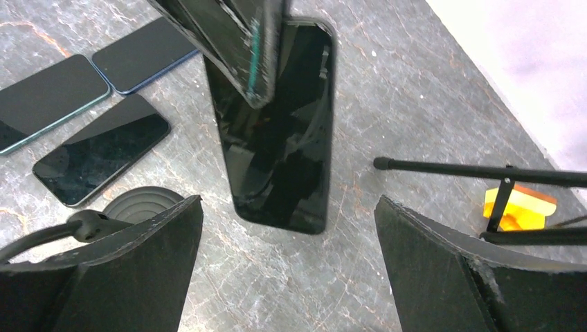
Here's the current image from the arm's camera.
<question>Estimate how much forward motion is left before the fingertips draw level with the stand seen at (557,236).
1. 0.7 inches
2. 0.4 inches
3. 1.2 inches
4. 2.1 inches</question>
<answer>4.</answer>
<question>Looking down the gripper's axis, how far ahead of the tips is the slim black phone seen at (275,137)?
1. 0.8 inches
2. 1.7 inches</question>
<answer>2.</answer>
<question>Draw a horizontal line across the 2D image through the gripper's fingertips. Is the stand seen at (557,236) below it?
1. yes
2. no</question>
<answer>1.</answer>
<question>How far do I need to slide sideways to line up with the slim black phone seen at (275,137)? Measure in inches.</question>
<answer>0.3 inches to the left</answer>
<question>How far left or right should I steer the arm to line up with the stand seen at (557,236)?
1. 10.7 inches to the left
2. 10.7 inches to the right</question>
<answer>2.</answer>
